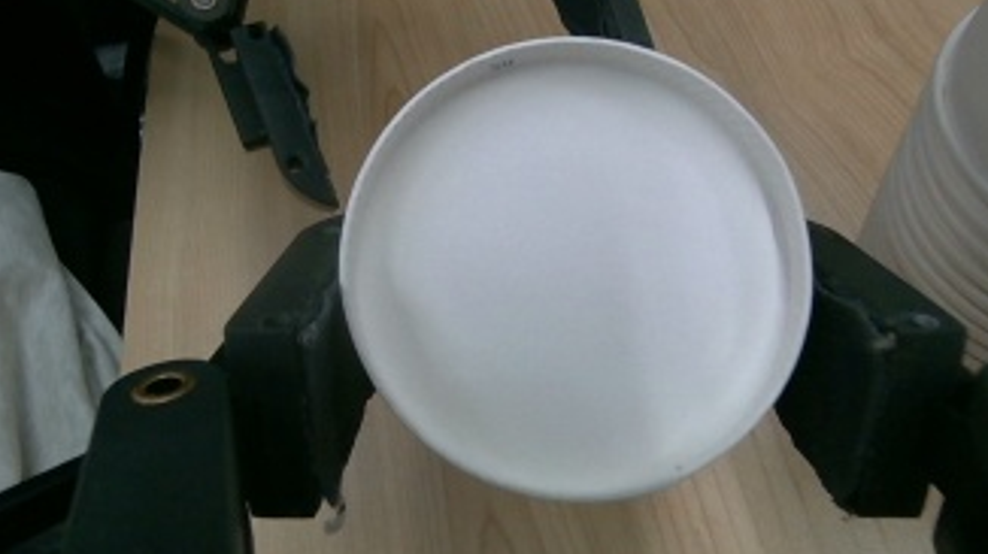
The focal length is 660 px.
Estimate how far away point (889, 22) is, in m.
0.26
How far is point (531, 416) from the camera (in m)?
0.07
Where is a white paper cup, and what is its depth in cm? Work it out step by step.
Pixel: (577, 267)
Endpoints: (340, 269), (810, 269)
Apparent size = 810 − 340 = 470 px
Physical size ≈ 5.4 cm
Depth = focal length × physical size ÷ apparent size = 660 × 5.4 ÷ 470 = 7.6 cm
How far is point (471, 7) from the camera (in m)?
0.31
